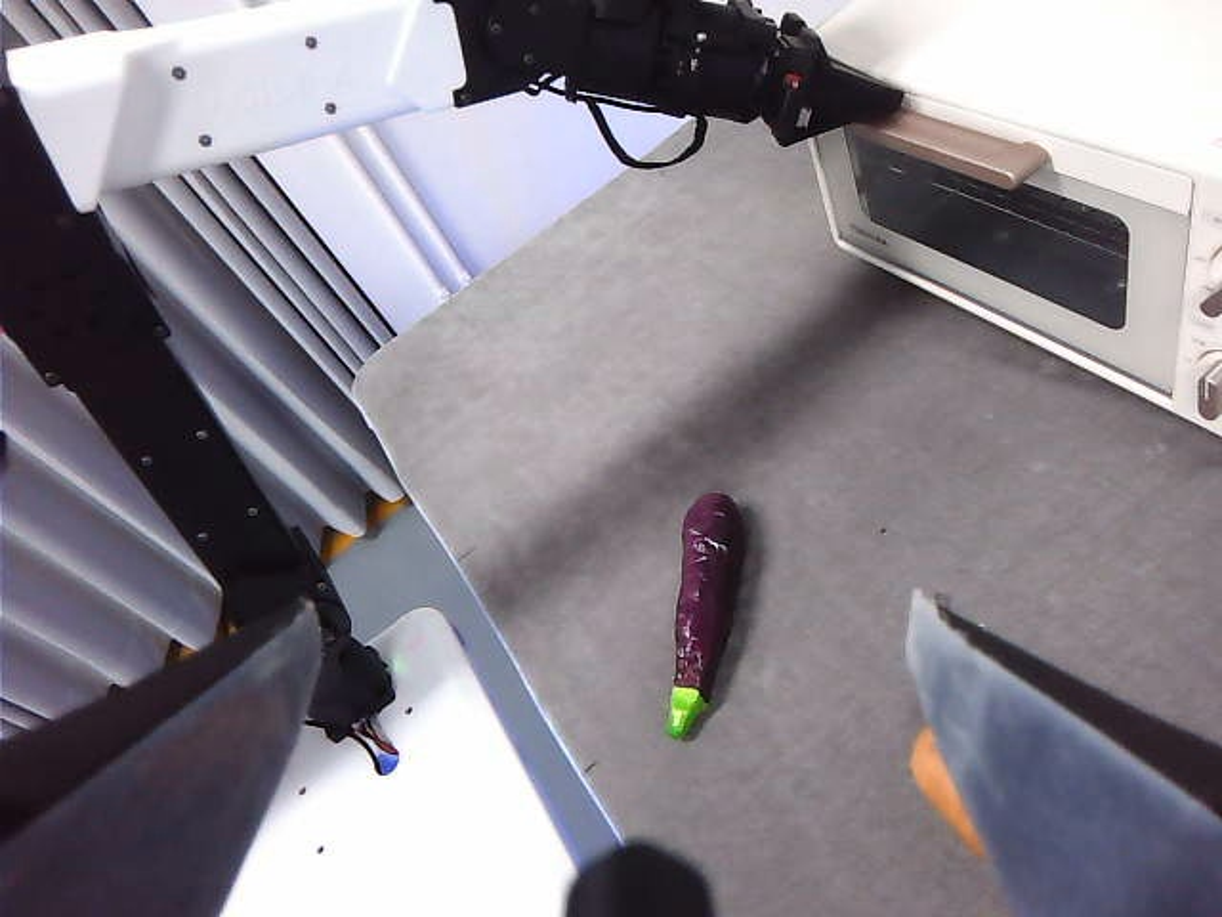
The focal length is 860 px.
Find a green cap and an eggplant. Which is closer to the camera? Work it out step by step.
Green cap: at (690, 705), depth: about 9.6 cm
Eggplant: at (715, 533), depth: about 57.9 cm
Compare the depths: 9.6 < 57.9
Closer: green cap
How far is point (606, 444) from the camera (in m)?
0.718
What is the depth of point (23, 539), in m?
1.481
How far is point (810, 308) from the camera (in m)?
0.726
